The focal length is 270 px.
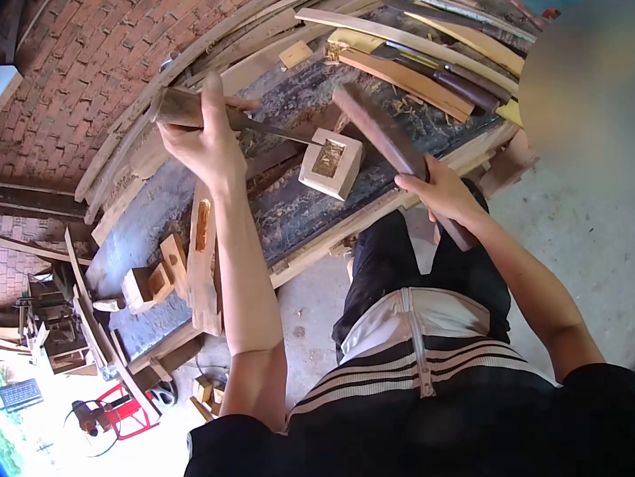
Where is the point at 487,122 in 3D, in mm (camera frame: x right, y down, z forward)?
(315, -224, 412)

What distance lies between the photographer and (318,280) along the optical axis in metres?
1.193

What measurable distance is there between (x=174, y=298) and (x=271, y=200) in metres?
0.363

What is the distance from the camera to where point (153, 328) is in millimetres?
650

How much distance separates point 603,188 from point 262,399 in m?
1.611

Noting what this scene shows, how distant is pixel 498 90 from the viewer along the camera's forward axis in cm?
36.5

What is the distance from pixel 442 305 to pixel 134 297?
2.341 feet

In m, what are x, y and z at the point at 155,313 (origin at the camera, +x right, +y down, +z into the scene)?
(-0.462, 0.204, 0.649)

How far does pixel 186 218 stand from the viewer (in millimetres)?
645

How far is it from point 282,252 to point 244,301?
24.5 cm

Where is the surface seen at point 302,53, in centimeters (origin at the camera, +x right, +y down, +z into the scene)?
(-4.9, -41.3, 51.5)

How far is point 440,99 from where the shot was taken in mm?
422

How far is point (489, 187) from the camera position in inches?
37.14

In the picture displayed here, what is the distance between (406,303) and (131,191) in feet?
3.898

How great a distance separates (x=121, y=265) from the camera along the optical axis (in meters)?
0.691

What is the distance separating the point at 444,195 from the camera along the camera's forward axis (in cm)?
33.3

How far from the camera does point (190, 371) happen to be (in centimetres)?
142.0
